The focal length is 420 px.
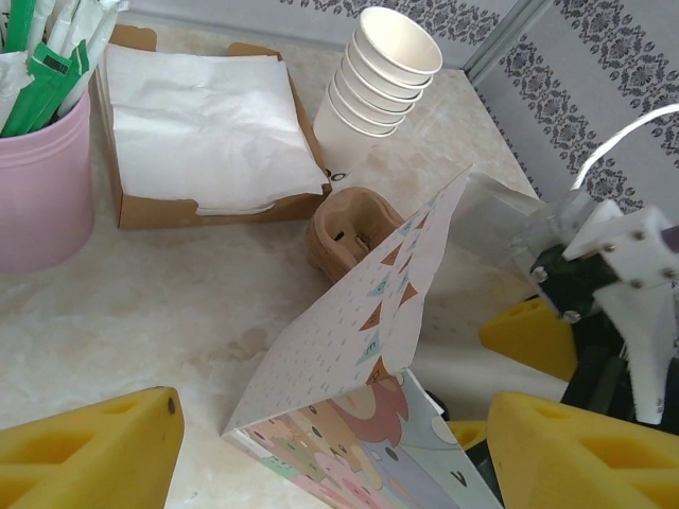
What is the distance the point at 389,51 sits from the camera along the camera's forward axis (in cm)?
40.9

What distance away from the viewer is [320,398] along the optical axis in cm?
17.6

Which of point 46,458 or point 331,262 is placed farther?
point 331,262

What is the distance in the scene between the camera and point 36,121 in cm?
22.1

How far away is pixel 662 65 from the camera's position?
2.065 ft

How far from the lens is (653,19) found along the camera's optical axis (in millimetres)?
632

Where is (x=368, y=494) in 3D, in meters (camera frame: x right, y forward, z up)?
(0.021, 0.245, -0.140)

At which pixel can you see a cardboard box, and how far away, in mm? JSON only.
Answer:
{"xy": [139, 212], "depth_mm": 364}

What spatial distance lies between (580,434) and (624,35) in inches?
32.58

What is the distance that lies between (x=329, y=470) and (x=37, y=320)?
0.251 m

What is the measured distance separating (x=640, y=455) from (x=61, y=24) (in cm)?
28.5

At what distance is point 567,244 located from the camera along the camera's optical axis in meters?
0.161

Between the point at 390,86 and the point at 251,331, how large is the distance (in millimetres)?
262

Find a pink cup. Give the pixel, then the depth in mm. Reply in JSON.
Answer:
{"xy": [42, 180], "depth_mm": 258}

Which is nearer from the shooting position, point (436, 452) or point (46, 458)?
point (46, 458)

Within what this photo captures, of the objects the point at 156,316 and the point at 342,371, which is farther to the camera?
the point at 156,316

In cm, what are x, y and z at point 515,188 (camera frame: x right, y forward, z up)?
(31.8, 72.3, 12.1)

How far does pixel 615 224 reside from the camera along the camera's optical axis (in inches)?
6.14

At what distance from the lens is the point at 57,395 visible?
0.306 meters
